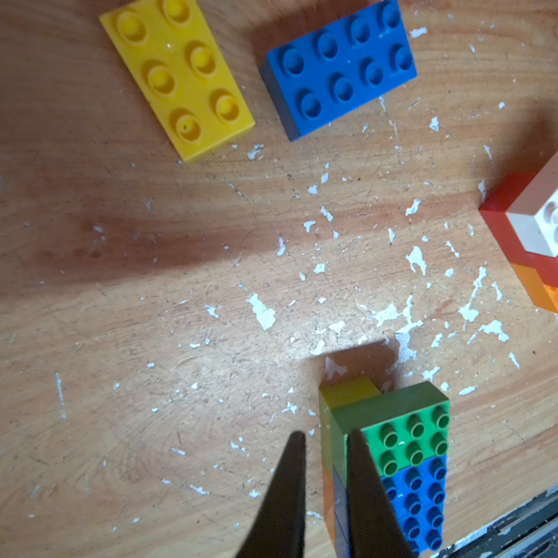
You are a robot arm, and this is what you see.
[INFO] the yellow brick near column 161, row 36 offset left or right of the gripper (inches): 2.3 to the left
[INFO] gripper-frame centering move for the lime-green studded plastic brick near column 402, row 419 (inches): 1.6 to the right; 1.9 down
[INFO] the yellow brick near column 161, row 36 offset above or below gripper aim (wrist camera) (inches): 4.2 up
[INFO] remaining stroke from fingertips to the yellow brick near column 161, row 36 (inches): 2.7
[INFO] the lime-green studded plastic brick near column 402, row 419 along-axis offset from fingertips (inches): 2.0
